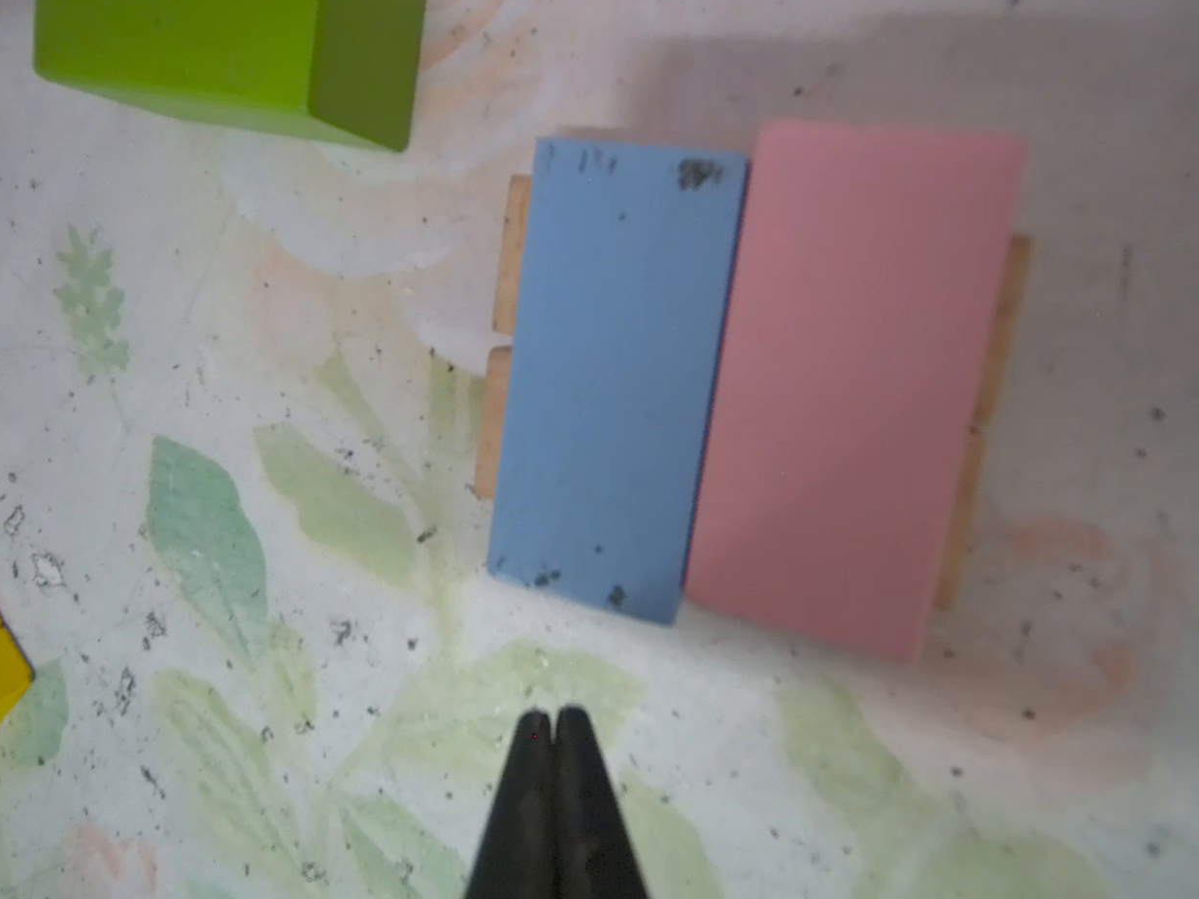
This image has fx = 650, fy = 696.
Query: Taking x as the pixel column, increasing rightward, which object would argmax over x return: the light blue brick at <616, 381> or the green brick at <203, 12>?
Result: the light blue brick
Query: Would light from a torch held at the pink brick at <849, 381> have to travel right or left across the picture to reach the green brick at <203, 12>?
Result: left
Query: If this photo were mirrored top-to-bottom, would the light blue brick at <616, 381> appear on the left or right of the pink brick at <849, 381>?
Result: left
